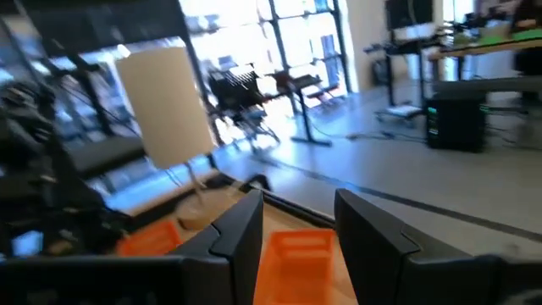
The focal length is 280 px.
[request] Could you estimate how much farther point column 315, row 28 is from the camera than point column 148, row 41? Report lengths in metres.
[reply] 1.40m
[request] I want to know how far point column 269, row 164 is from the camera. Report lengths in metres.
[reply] 3.35m
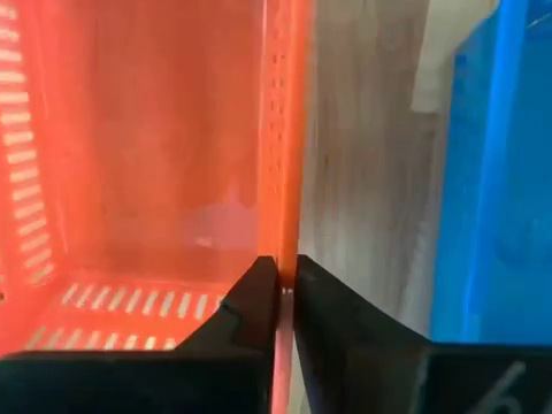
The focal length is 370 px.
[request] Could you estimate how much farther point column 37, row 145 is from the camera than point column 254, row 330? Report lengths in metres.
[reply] 0.08m
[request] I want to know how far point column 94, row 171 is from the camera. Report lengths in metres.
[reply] 0.15m
